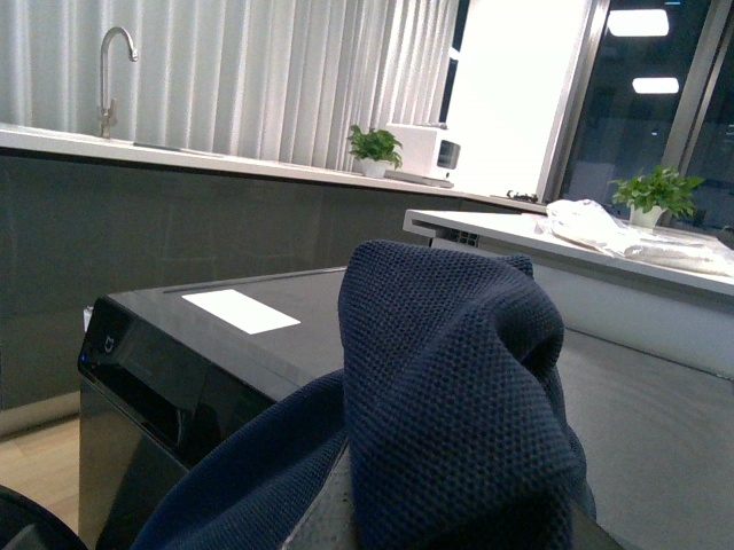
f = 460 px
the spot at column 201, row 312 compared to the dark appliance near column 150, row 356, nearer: the dark appliance near column 150, row 356
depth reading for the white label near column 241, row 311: 48.9 centimetres
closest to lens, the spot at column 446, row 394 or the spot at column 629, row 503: the spot at column 446, row 394
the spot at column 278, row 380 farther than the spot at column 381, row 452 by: 29.7 centimetres
